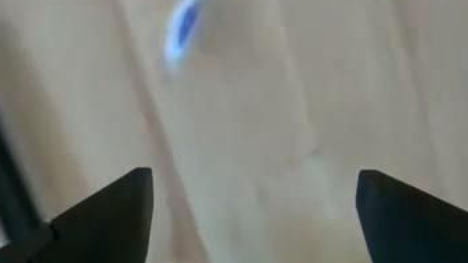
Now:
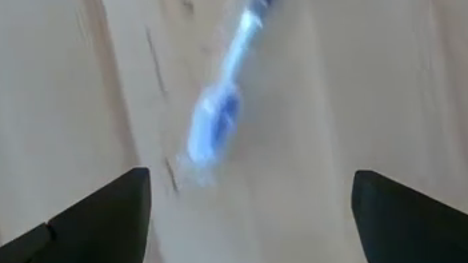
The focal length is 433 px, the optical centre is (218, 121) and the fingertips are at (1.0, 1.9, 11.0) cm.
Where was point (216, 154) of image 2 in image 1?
[184, 48]
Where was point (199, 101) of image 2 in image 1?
[172, 13]
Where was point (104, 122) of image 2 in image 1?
[110, 34]
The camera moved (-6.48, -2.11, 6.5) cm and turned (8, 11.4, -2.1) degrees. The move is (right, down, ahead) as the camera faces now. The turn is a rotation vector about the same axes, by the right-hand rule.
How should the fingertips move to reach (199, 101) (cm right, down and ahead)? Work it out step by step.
Same point in image 1: (172, 13)
Lens distortion: small
Corrected for the turn = (172, 13) rotated by (-8, -11.4, 2.1) degrees = (87, 69)
Disparity in x = 87 - 199 = -112 px
Pixels from centre = 87 - 218 = -131 px
Depth = (focal length * move right - pixels from centre * move ahead) / disparity = (433 * (-6.48) - (-131) * 6.5) / (-112) = (-2805.84 - (-851.5)) / (-112) = -1954.34 / (-112) = 17.4 cm
Right of the camera = (x - centre x) * depth / focal length = (199 - 218) * 17.4 / 433 = -0.8 cm
Down from the camera = (y - centre y) * depth / focal length = (101 - 121) * 17.4 / 433 = -0.8 cm
From the fingertips = (right, down, depth) - fingertips = (-0.8, -0.8, 17.4) - (1.0, 1.9, 11.0) = (-1.8, -2.7, 6.4) cm
Is that point where the fingertips would close? no
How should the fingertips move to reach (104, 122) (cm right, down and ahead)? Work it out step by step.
Same point in image 1: (110, 34)
Lens distortion: small
Corrected for the turn = (110, 34) rotated by (-8, -11.4, 2.1) degrees = (18, 86)
Disparity in x = 18 - 104 = -86 px
Pixels from centre = 18 - 218 = -200 px
Depth = (focal length * move right - pixels from centre * move ahead) / disparity = (433 * (-6.48) - (-200) * 6.5) / (-86) = (-2805.84 - (-1300)) / (-86) = -1505.84 / (-86) = 17.5 cm
Right of the camera = (x - centre x) * depth / focal length = (104 - 218) * 17.5 / 433 = -4.6 cm
Down from the camera = (y - centre y) * depth / focal length = (122 - 121) * 17.5 / 433 = 0.0 cm
From the fingertips = (right, down, depth) - fingertips = (-4.6, 0.0, 17.5) - (1.0, 1.9, 11.0) = (-5.6, -1.9, 6.5) cm
Is that point where the fingertips would close? no
